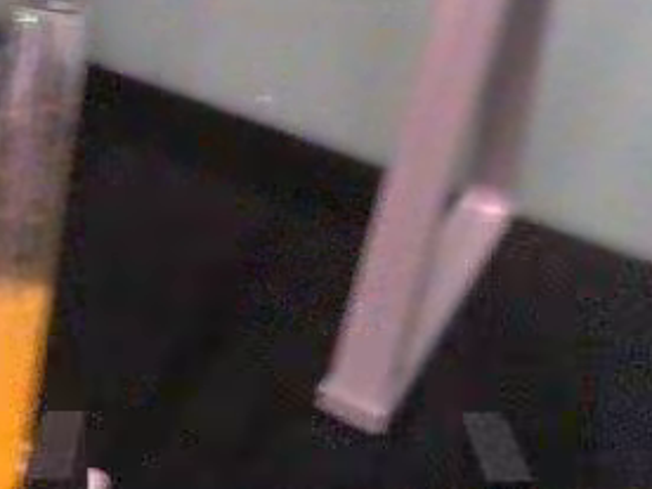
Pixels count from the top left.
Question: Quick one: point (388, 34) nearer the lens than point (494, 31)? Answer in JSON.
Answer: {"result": false}

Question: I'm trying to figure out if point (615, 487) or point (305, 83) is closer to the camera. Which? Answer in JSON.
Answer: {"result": "point (615, 487)"}

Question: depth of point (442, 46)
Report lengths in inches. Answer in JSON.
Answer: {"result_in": 11.7}

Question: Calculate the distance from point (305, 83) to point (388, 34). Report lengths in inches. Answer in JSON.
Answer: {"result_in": 2.3}

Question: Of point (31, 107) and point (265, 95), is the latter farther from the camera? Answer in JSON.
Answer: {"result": true}

